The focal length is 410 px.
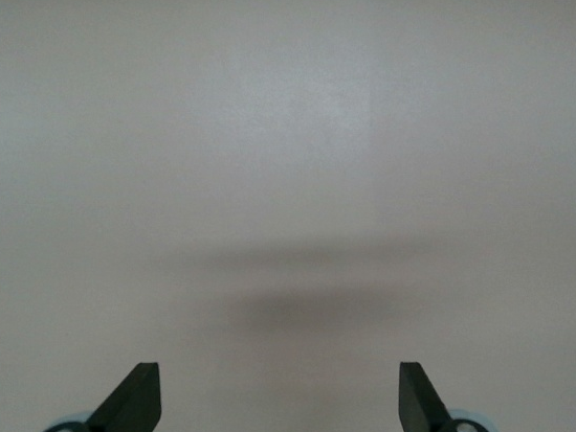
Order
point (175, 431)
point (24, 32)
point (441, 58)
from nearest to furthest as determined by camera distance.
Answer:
point (441, 58), point (24, 32), point (175, 431)

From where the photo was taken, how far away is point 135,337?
0.605m

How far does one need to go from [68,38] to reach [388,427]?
0.711m

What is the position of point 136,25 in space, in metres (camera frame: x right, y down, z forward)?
(-0.200, -0.252, 0.543)

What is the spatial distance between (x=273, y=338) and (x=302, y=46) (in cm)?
40.7

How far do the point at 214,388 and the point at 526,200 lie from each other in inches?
20.55

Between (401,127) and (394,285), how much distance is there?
21.9 cm

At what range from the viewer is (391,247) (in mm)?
560

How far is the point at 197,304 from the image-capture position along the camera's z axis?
23.29 inches

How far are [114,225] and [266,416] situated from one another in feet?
1.179

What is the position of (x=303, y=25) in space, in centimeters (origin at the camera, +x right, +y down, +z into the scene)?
(2.0, -24.9, 52.8)

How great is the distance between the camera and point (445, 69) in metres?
0.523

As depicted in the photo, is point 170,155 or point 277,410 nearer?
point 170,155

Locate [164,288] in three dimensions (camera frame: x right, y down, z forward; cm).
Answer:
(-17.7, 10.4, 59.1)

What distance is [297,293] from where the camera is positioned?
0.579 meters

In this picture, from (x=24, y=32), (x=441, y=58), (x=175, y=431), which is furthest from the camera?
(x=175, y=431)

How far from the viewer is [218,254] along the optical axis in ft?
1.901

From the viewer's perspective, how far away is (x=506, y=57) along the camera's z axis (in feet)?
1.690

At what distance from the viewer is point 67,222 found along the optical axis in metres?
0.588

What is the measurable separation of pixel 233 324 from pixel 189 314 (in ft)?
0.215

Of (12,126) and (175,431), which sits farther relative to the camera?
(175,431)

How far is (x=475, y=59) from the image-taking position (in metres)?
0.518

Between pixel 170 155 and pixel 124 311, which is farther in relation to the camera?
pixel 124 311
